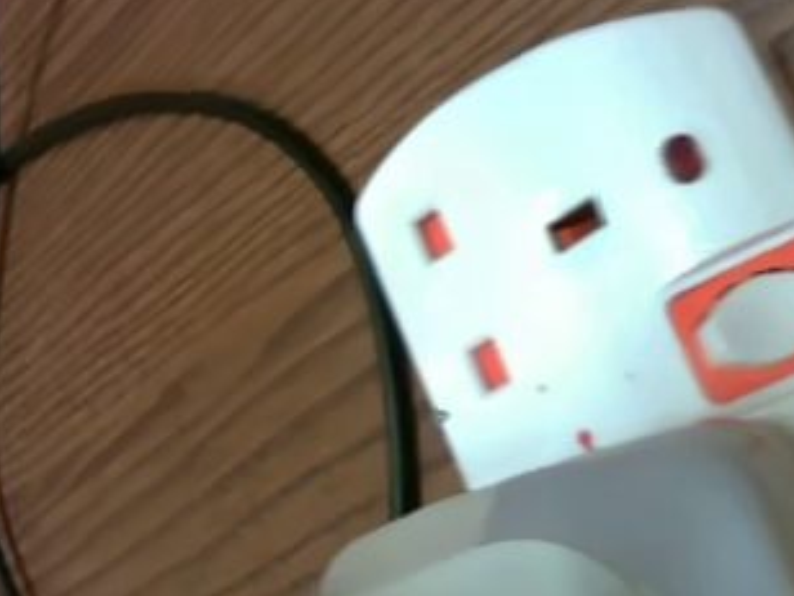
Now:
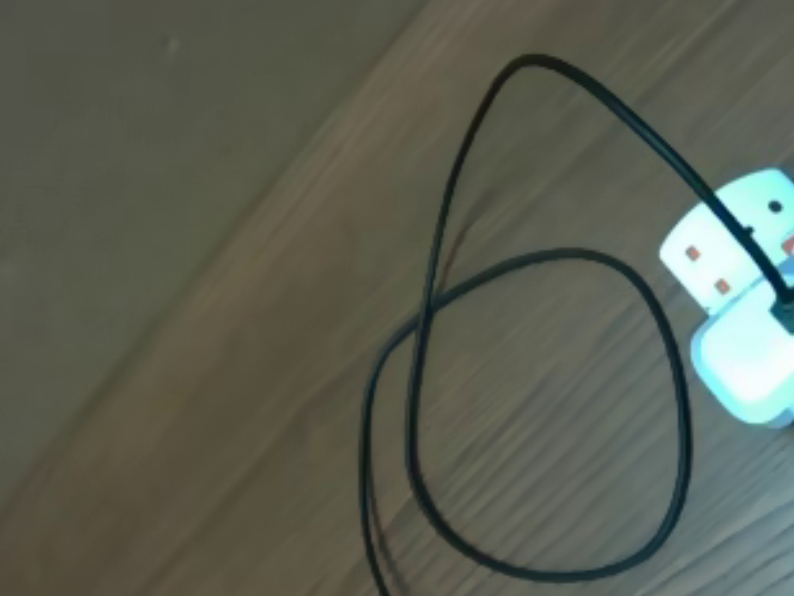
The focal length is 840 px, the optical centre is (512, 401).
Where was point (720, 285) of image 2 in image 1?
[484, 358]
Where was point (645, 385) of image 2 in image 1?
[343, 482]
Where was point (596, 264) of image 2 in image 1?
[278, 153]
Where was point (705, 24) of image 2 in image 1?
out of view
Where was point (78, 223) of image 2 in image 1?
out of view
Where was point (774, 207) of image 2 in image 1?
[682, 161]
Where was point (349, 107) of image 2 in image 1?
out of view
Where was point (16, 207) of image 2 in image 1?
out of view
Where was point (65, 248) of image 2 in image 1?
out of view
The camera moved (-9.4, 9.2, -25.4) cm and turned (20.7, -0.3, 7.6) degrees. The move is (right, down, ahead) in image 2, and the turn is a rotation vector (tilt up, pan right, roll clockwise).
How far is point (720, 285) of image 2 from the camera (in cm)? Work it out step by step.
Same point in image 1: (484, 358)
Lens distortion: small
Without the rotation = (484, 358) rotated by (-20.7, 0.3, -7.6) degrees = (502, 673)
Parallax in y = 673 - 285 = 388 px
Pixels from centre = 673 - 401 = 272 px
Depth = (focal length · move down - pixels from centre · move ahead) / parallax = (840 · 9.2 - 272 · (-25.4)) / 388 = (7728 - (-6908.8)) / 388 = 14636.8 / 388 = 37.7 cm
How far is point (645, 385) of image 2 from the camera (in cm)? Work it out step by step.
Same point in image 1: (343, 482)
Lens distortion: small
Without the rotation = (343, 482) rotated by (-20.7, 0.3, -7.6) degrees = (364, 839)
Parallax in y = 839 - 385 = 454 px
Pixels from centre = 839 - 401 = 438 px
Depth = (focal length · move down - pixels from centre · move ahead) / parallax = (840 · 9.2 - 438 · (-25.4)) / 454 = (7728 - (-11125.2)) / 454 = 18853.2 / 454 = 41.5 cm
